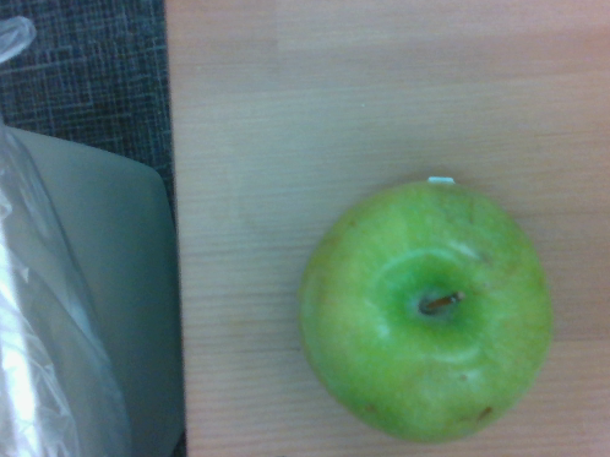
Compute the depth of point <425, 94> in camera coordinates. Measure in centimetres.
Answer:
24.1 centimetres
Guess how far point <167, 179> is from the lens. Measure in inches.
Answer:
29.8 inches
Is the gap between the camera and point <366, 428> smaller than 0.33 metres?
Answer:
Yes
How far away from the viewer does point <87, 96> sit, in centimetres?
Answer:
76.0 centimetres
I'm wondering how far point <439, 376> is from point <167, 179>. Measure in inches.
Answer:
24.0 inches
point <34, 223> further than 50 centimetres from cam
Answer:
No
